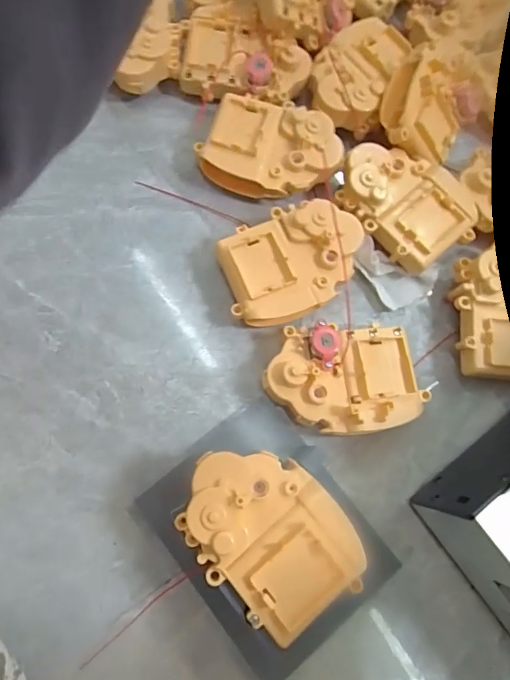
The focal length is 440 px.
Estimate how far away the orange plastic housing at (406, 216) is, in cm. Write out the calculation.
Endpoints: (354, 147), (450, 246)
Actual size: about 10.3 cm
Apparent size = sqrt((450 - 354)^2 + (246 - 147)^2) = 138 px
Depth = focal length * actual size / apparent size = 440 * 10.3 / 138 = 32.8 cm
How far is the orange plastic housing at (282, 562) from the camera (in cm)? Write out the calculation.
Endpoints: (203, 455), (323, 612)
Actual size: about 10.5 cm
Apparent size = sqrt((323 - 203)^2 + (612 - 455)^2) = 198 px
Depth = focal length * actual size / apparent size = 440 * 10.5 / 198 = 23.3 cm
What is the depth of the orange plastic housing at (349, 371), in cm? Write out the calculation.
Endpoints: (263, 373), (437, 384)
Actual size: about 11.6 cm
Apparent size = sqrt((437 - 263)^2 + (384 - 373)^2) = 174 px
Depth = focal length * actual size / apparent size = 440 * 11.6 / 174 = 29.3 cm
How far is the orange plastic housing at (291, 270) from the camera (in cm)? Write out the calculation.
Endpoints: (231, 293), (361, 224)
Actual size: about 10.4 cm
Apparent size = sqrt((361 - 231)^2 + (293 - 224)^2) = 147 px
Depth = focal length * actual size / apparent size = 440 * 10.4 / 147 = 31.1 cm
